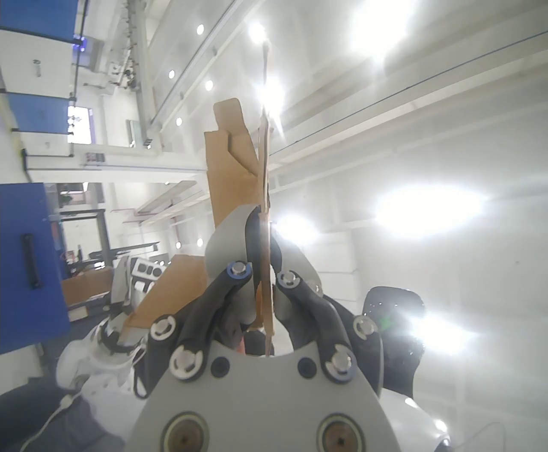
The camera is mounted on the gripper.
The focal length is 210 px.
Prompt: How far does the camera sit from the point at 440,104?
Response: 11.9 ft

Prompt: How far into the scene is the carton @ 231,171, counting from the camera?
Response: 0.5 ft

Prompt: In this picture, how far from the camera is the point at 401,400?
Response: 1.2 ft

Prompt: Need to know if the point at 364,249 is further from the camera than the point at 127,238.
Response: no

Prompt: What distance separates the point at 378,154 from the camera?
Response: 15.4 ft

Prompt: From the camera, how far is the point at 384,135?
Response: 15.0 ft

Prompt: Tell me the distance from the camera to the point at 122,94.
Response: 20.4 ft

